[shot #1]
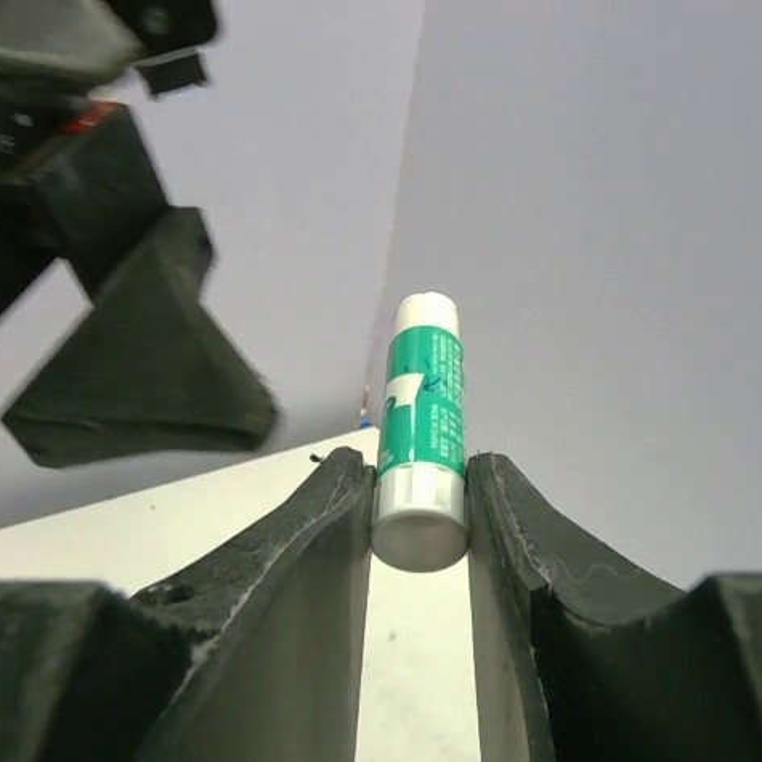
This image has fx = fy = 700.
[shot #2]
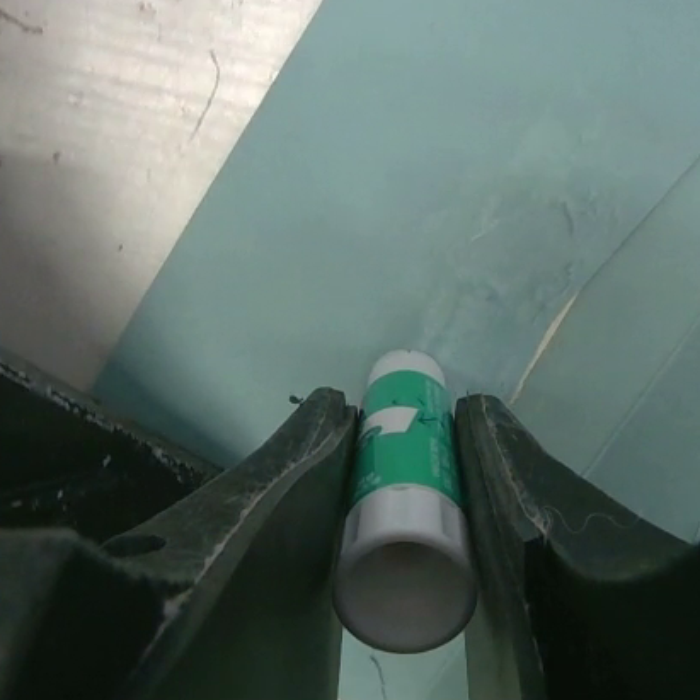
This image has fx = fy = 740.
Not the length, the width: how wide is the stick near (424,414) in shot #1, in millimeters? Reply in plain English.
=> Width-wise, the stick near (424,414) in shot #1 comes in at 17 mm.
